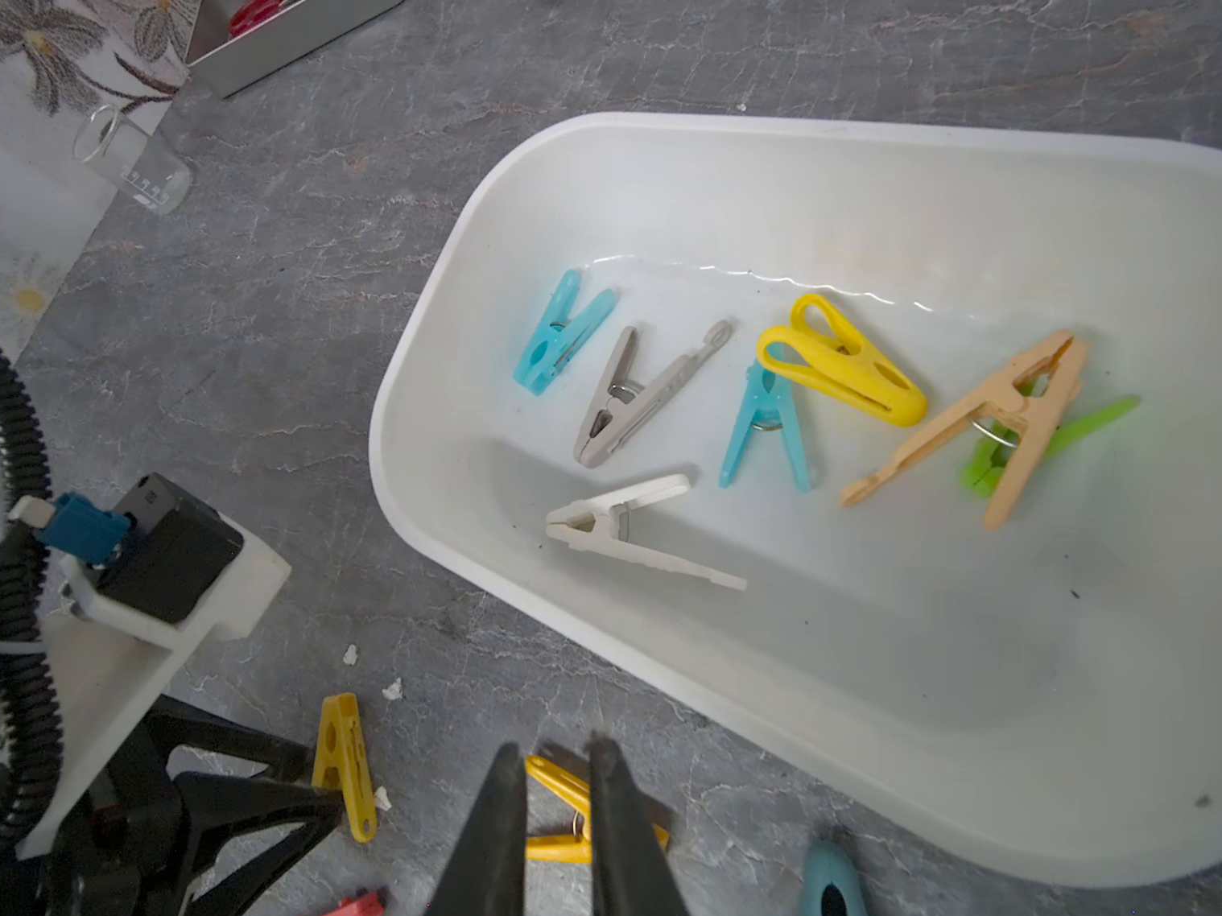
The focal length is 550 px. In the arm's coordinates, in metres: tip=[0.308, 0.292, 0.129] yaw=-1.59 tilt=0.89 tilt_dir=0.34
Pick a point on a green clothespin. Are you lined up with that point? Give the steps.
Green clothespin: pixel (988, 460)
Spot straight below the gripper: (675, 731)
Gap right in the image ≈ 0.106 m
Gap up in the image ≈ 0.078 m
Image right, in the arm's axes = (cos(yaw), sin(yaw)) = (cos(-1.59), sin(-1.59)) = (-0.019, -1.000)
Image up, in the arm's axes = (-sin(yaw), cos(yaw)) = (1.000, -0.019)
Move = gap right × image right + gap up × image up = 0.106 × (-0.019, -1.000) + 0.078 × (1.000, -0.019) = (0.076, -0.107) m
Target = tip + move = (0.308, 0.292) + (0.076, -0.107) = (0.384, 0.185) m
Distance to move = √(0.076² + (-0.107)²) = 0.131 m
Lined up (within 0.02 m)? 0.131 ≥ 0.02, so no
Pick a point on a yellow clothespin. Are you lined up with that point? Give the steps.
Yellow clothespin: pixel (848, 370)
Spot straight below the gripper: (675, 731)
Gap right in the image ≈ 0.070 m
Gap up in the image ≈ 0.108 m
Image right, in the arm's axes = (cos(yaw), sin(yaw)) = (cos(-1.59), sin(-1.59)) = (-0.019, -1.000)
Image up, in the arm's axes = (-sin(yaw), cos(yaw)) = (1.000, -0.019)
Move = gap right × image right + gap up × image up = 0.070 × (-0.019, -1.000) + 0.108 × (1.000, -0.019) = (0.107, -0.072) m
Target = tip + move = (0.308, 0.292) + (0.107, -0.072) = (0.415, 0.220) m
Distance to move = √(0.107² + (-0.072)²) = 0.129 m
Lined up (within 0.02 m)? 0.129 ≥ 0.02, so no
